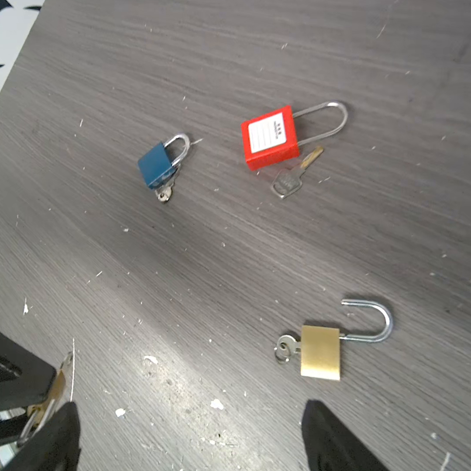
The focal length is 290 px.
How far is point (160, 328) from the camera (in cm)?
29.3
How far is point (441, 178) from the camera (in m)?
0.21
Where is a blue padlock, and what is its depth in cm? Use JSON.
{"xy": [158, 168], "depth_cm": 31.6}
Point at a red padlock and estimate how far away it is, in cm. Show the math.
Location: (269, 133)
Opposite edges: (286, 106), (299, 145)
Apparent size = √((299 - 286)² + (145 - 106)²) = 41 px
Actual size ≈ 3.7 cm
Distance from the camera = focal length × actual size / apparent size = 290 × 3.7 / 41 = 26.2 cm
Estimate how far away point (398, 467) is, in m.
0.19
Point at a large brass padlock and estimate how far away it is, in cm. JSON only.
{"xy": [318, 345], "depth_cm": 22.1}
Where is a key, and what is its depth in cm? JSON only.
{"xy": [286, 184], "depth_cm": 26.2}
